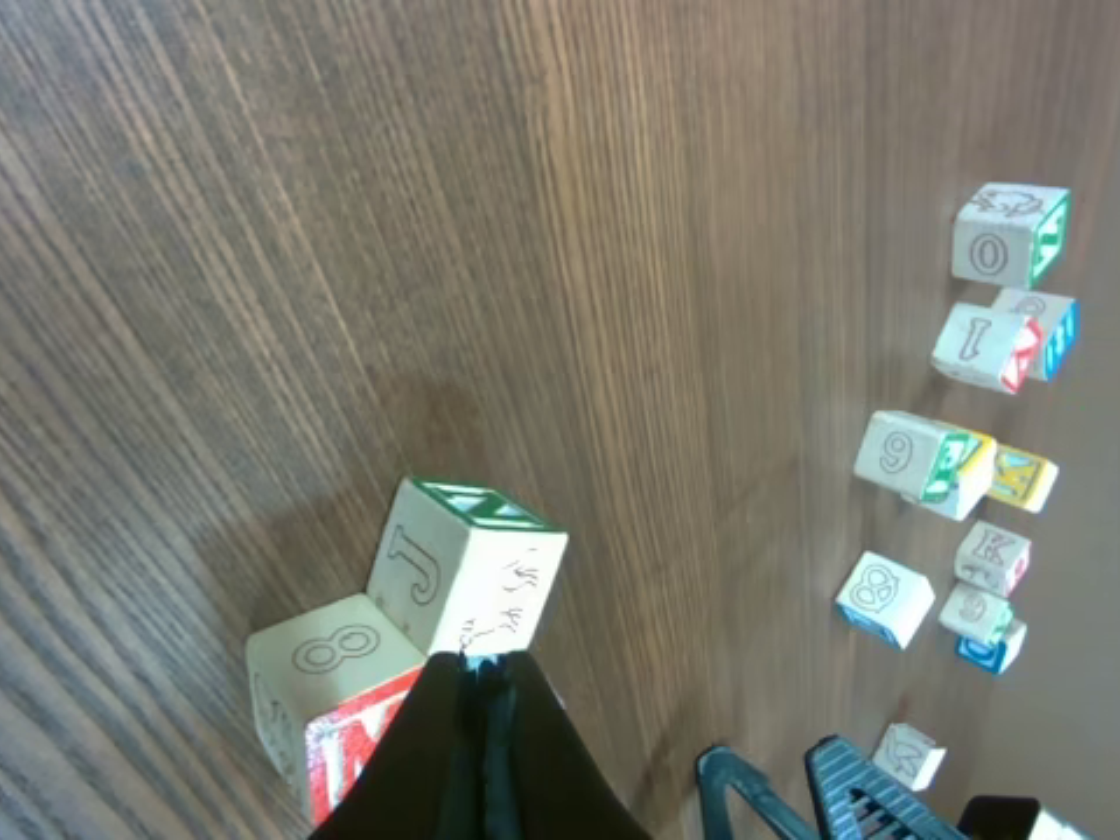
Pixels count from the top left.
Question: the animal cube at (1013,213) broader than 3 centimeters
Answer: yes

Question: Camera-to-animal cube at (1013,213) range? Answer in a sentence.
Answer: The animal cube at (1013,213) has a depth from the camera of 29.4 centimeters.

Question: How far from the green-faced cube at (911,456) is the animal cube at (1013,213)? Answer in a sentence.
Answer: As the crow flies, the animal cube at (1013,213) to the green-faced cube at (911,456) is 10.2 centimeters.

